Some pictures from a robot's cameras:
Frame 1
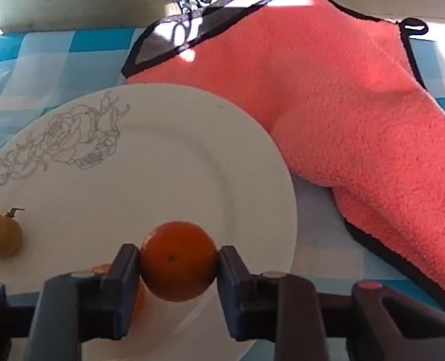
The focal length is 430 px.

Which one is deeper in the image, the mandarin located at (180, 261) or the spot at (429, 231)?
spot at (429, 231)
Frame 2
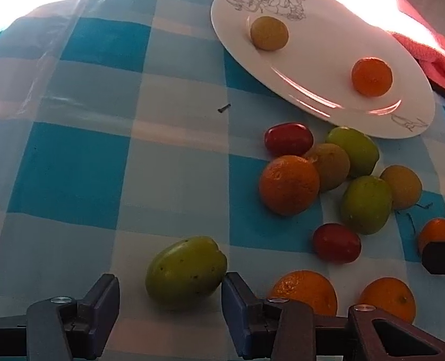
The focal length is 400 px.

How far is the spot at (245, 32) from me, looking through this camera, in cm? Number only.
29.7
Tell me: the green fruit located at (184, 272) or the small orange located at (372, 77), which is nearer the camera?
green fruit
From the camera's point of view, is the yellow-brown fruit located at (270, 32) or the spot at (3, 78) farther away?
yellow-brown fruit located at (270, 32)
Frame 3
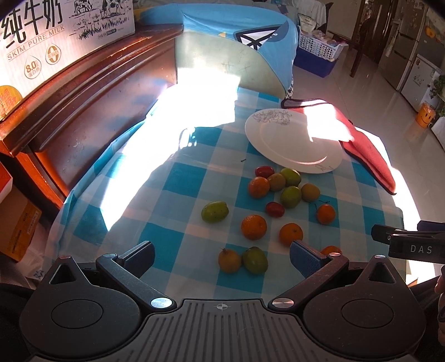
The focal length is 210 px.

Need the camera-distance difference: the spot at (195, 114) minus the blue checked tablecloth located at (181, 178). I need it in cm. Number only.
11.0
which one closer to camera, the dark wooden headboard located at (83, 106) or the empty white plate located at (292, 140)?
dark wooden headboard
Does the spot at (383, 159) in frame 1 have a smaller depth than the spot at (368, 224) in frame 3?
Yes.
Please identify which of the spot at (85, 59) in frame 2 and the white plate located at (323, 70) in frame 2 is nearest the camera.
spot at (85, 59) in frame 2
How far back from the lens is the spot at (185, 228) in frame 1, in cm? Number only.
14.5
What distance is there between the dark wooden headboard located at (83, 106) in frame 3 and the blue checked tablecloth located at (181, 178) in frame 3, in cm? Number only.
19.9
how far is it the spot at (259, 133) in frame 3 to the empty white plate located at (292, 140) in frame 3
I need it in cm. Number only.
7.1
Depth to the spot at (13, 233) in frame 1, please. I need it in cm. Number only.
22.6
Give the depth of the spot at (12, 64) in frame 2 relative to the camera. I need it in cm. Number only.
22.8
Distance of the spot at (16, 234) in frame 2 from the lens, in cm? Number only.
17.0
